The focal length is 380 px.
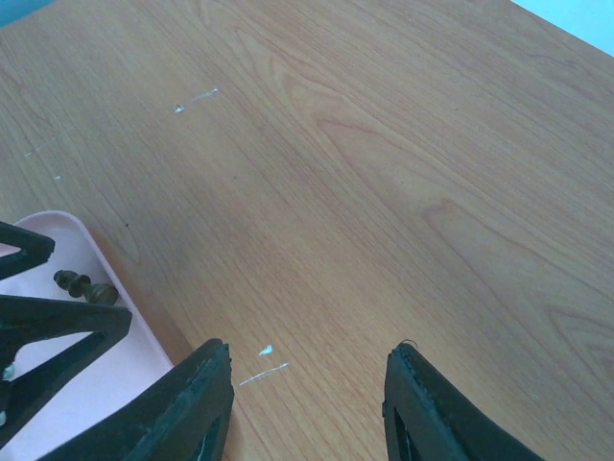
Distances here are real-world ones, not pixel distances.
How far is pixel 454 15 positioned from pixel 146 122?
0.911 feet

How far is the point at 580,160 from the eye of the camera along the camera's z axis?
253mm

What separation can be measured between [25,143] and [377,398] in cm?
33.1

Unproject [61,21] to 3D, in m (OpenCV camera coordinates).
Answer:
(-0.245, -0.207, 0.371)

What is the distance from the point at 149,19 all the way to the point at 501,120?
332mm

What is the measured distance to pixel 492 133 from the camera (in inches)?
10.59

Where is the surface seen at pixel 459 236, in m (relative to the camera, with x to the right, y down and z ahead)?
(0.096, 0.004, 0.238)

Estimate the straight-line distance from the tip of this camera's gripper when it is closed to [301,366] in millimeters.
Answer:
127

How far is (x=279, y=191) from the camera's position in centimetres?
26.5

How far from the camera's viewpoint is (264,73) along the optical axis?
1.034 ft

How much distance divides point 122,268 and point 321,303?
0.445 feet

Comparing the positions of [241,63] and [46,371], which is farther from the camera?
[241,63]

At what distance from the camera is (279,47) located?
12.85 inches

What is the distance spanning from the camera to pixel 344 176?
26.5cm

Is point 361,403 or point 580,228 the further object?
point 580,228

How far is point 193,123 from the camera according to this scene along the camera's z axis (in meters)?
0.299

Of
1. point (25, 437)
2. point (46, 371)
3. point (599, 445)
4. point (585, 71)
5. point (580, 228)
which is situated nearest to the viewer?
point (46, 371)

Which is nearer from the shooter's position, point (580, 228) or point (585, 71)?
point (580, 228)

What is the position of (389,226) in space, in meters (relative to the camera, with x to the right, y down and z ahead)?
(0.053, -0.002, 0.246)

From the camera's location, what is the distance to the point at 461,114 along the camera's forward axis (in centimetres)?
27.8

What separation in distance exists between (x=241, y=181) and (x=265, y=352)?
120 millimetres

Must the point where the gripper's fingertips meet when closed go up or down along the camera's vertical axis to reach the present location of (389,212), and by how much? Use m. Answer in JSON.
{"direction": "up", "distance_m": 0.045}

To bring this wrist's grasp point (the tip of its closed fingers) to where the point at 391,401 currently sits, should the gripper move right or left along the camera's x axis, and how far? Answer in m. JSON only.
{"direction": "right", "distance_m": 0.018}

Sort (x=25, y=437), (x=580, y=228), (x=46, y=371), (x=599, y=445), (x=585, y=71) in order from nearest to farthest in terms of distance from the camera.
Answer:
(x=46, y=371) < (x=599, y=445) < (x=25, y=437) < (x=580, y=228) < (x=585, y=71)

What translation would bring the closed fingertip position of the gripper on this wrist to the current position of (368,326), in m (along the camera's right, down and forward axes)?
(0.035, 0.023, 0.125)

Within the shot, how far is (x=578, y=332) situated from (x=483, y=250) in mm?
66

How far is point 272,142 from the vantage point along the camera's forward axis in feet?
0.930
